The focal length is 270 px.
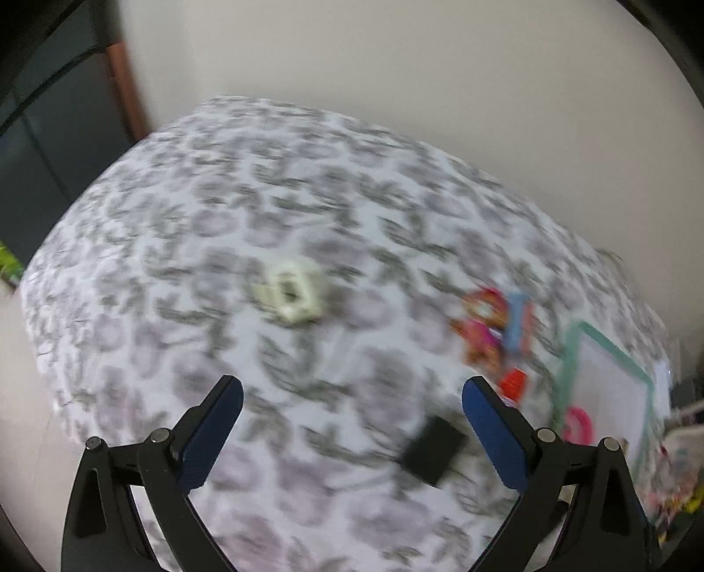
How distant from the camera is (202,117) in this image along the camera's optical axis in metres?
0.44

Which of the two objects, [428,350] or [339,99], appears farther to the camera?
[339,99]

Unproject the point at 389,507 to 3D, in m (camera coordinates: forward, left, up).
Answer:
(0.180, -0.033, -0.175)

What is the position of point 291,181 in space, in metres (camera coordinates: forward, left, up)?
(0.336, 0.081, 0.165)

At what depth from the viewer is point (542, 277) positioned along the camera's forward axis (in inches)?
11.54

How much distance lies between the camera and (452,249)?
11.78 inches

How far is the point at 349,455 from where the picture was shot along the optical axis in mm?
200

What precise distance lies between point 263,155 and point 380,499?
46.5 centimetres

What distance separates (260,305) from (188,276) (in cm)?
9.9

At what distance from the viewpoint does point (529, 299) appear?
0.28 m

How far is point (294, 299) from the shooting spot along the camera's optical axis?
10.10 inches

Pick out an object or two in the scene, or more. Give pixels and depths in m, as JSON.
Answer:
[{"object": "black block", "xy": [434, 448], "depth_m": 0.182}, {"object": "tray", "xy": [567, 365], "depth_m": 0.228}]

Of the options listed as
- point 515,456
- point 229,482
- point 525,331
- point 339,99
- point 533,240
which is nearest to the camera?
point 515,456

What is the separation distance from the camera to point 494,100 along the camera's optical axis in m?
0.30

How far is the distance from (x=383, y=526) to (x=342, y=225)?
1.033ft

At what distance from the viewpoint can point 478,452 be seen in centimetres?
20.3

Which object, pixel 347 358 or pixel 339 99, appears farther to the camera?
pixel 339 99

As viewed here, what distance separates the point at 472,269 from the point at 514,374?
0.424ft
